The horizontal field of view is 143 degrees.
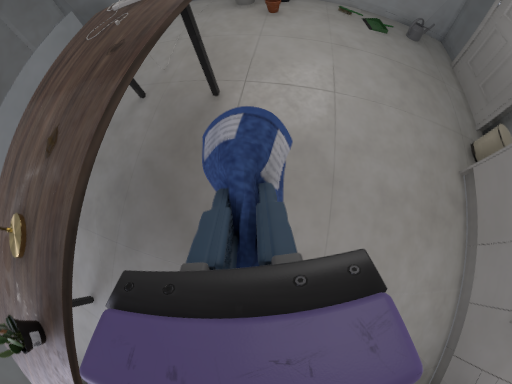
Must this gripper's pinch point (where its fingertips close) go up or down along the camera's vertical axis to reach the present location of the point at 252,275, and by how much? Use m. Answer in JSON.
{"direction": "down", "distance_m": 0.019}

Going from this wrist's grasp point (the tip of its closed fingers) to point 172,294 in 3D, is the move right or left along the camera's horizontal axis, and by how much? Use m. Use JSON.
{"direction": "left", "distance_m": 0.021}

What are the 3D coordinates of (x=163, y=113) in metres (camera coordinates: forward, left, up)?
(1.233, 0.632, 0.537)

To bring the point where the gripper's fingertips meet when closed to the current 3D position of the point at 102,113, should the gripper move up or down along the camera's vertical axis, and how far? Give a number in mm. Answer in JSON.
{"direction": "up", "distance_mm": 184}

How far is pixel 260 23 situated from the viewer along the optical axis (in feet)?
4.664

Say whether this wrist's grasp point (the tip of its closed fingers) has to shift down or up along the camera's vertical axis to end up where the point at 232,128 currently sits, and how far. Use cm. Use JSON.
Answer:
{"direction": "up", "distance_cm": 5.3}

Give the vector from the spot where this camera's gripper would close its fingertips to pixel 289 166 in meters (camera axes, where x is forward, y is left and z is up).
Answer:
(0.916, -0.184, 0.142)

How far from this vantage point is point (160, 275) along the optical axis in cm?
6.5

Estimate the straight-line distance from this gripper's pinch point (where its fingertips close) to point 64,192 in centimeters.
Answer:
44.2

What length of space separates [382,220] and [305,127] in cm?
68.0

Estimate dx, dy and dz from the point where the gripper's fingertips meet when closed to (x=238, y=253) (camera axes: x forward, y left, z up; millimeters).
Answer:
(-31, 4, -31)

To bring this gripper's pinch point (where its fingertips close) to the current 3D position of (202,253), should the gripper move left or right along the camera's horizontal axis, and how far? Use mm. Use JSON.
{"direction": "left", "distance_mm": 17}

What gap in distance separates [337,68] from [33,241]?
181.3 centimetres

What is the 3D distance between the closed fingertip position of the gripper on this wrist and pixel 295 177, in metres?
0.928

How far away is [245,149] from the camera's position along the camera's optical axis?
0.132m

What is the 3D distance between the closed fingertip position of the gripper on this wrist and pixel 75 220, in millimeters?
413

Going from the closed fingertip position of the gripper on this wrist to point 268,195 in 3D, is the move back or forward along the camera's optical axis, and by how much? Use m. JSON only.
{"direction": "back", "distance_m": 0.026}

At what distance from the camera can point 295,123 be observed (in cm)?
112.9

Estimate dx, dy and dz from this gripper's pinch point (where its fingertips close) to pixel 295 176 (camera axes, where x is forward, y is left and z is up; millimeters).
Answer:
(900, -213, 88)

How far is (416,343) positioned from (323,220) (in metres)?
1.065
